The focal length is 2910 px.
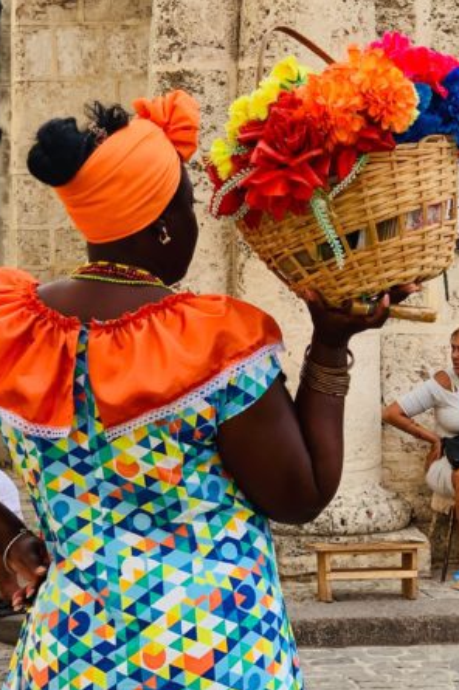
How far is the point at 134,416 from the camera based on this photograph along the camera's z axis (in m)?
4.38

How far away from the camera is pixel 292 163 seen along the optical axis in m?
4.63

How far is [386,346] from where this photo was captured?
1333 centimetres

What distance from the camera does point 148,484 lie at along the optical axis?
14.4 ft

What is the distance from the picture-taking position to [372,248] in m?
4.70

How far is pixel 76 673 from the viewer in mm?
4436

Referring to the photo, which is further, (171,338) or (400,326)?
(400,326)

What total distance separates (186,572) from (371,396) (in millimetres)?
8576

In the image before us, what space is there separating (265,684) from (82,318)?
64cm

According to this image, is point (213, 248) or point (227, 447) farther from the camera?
point (213, 248)

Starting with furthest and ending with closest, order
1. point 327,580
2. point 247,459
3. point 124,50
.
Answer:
point 124,50, point 327,580, point 247,459

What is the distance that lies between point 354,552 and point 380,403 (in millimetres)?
1253

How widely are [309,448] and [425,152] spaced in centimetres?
65

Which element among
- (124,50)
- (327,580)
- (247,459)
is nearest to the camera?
(247,459)

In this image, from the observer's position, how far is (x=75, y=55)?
16.9 metres

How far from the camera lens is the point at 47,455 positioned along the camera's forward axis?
14.7ft

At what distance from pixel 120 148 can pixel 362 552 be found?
25.6ft

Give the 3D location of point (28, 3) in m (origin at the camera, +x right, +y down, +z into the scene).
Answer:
(-1.18, -2.01, 17.12)

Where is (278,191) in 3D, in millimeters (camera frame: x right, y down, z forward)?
(78, -246, 4654)

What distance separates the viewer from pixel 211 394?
4.40 m

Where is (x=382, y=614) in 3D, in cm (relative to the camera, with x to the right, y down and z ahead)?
(61, 107, 1158)

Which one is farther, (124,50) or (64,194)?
(124,50)

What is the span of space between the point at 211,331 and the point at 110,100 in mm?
12463
